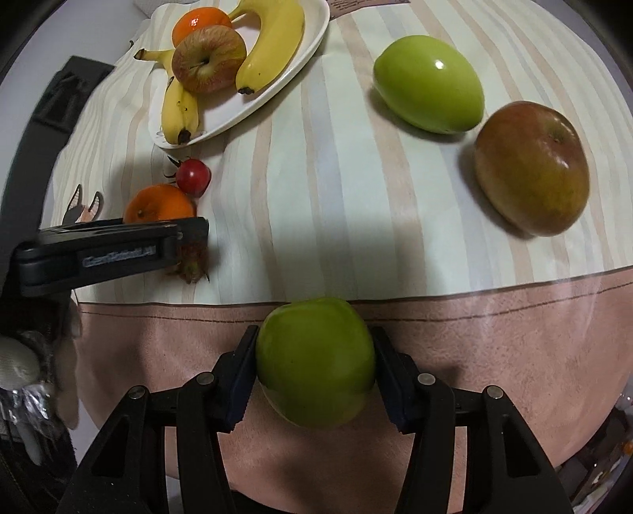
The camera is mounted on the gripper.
Out of the green fruit at (315,362) and the surface at (353,195), which is closer in? Return JSON. Answer: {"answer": "green fruit at (315,362)"}
between the surface at (246,343) and the surface at (211,184) which is further from camera
Return JSON. Answer: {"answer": "surface at (211,184)"}
the surface at (389,179) or the surface at (238,331) nearer to camera
Return JSON. Answer: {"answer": "surface at (389,179)"}
Along the viewing direction, how far away is the surface at (295,175)? Give it in mm. Return JSON. Answer: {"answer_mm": 124}
